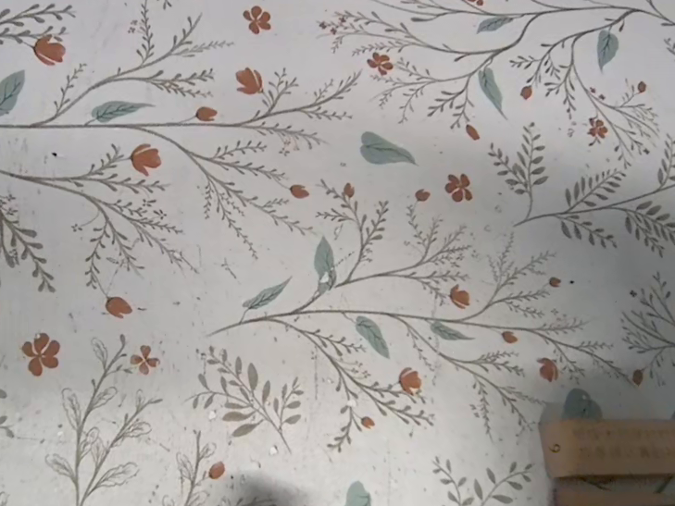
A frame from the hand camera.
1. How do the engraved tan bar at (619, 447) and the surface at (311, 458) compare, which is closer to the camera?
the surface at (311, 458)
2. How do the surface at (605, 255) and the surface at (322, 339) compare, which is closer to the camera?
the surface at (322, 339)
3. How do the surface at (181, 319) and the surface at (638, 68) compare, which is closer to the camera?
the surface at (181, 319)
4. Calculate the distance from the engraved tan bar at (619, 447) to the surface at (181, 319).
216 millimetres
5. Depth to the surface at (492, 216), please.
369 millimetres
